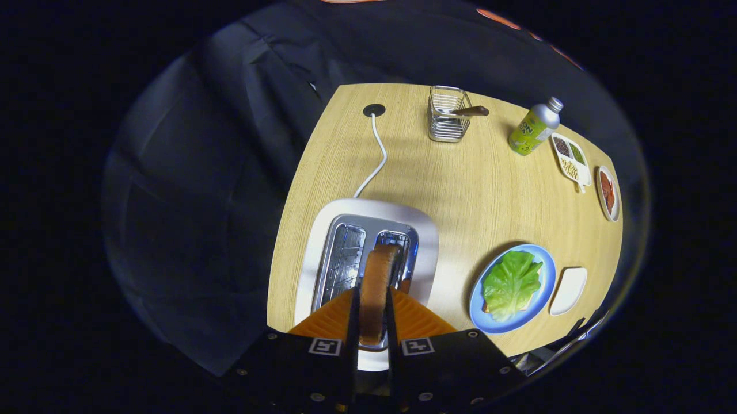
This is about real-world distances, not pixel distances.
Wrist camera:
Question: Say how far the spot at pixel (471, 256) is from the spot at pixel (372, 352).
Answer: The straight-line distance between the spot at pixel (471, 256) and the spot at pixel (372, 352) is 26.2 centimetres.

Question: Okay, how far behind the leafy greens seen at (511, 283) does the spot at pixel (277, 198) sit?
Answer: How much farther the spot at pixel (277, 198) is than the leafy greens seen at (511, 283) from the camera: 47.8 centimetres.

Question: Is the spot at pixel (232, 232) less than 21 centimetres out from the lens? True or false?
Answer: False

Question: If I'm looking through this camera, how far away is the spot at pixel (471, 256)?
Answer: The camera is separated from the spot at pixel (471, 256) by 30.7 centimetres.

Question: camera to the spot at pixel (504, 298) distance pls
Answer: Seen from the camera, the spot at pixel (504, 298) lies at a depth of 24.6 centimetres.

